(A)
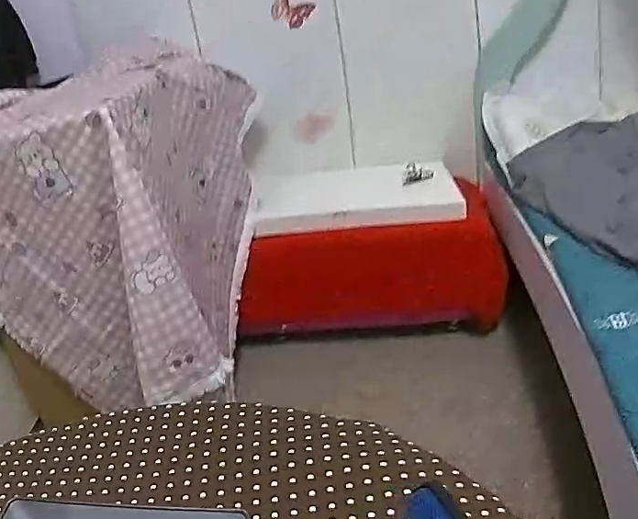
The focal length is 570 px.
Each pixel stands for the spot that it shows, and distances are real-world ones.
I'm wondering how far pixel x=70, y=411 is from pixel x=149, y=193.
About 2.1 feet.
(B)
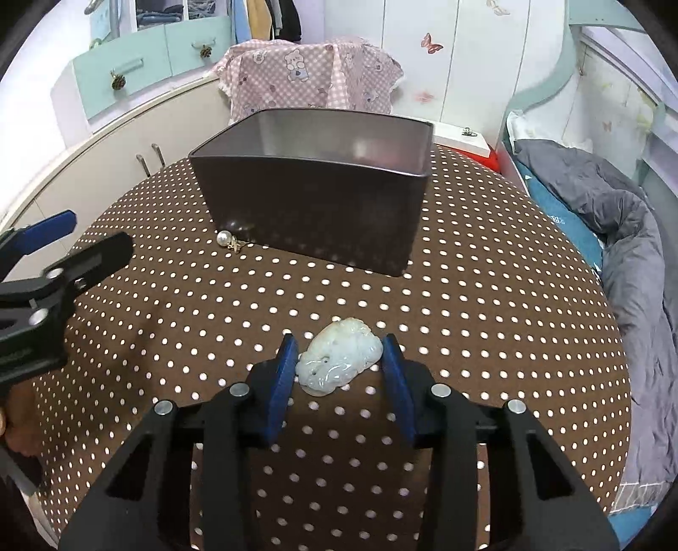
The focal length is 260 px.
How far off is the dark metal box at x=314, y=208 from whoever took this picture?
About 0.4 feet.
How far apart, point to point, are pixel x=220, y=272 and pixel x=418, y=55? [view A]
About 2.7 feet.
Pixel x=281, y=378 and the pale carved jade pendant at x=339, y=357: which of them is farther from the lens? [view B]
The pale carved jade pendant at x=339, y=357.
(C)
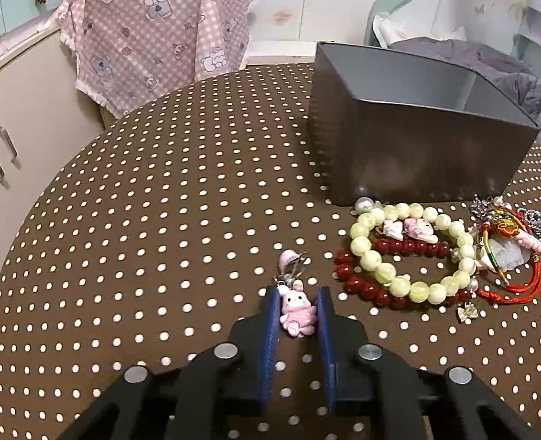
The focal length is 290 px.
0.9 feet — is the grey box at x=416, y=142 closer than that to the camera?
Yes.
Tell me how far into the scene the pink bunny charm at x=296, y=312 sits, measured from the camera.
About 0.4 feet.
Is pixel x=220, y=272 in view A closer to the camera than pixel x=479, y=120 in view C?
No.
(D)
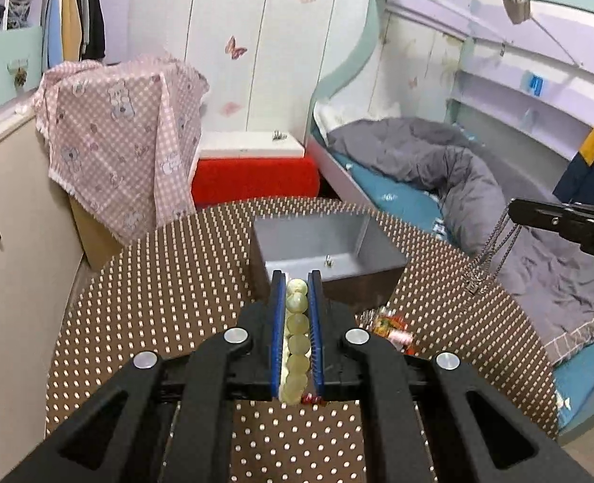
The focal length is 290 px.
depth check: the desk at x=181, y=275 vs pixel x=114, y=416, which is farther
The desk at x=181, y=275.
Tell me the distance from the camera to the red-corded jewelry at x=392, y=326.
About 0.9 feet.
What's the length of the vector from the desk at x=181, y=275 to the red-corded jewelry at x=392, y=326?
About 0.8 feet.
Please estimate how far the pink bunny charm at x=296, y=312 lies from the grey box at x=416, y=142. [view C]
About 0.3 feet.
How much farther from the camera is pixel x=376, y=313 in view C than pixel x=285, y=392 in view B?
0.1 feet.
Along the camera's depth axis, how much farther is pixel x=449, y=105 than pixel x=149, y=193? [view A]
About 2.1 feet.
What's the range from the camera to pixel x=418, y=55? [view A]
About 5.0 feet.
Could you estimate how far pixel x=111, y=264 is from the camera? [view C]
About 0.5 feet.
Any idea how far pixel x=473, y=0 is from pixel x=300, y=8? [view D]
About 4.7 feet.
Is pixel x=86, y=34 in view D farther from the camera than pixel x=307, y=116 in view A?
No.
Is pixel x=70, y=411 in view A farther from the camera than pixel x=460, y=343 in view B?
Yes.
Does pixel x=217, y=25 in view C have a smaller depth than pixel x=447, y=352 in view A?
Yes.
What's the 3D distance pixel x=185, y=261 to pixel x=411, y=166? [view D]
About 3.8 feet.
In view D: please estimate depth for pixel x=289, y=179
About 5.1 feet.
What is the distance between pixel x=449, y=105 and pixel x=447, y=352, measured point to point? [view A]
About 2.3 feet.
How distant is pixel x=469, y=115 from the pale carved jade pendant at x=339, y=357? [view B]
About 5.3 feet.
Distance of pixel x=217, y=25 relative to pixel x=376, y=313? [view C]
About 2.8 feet.
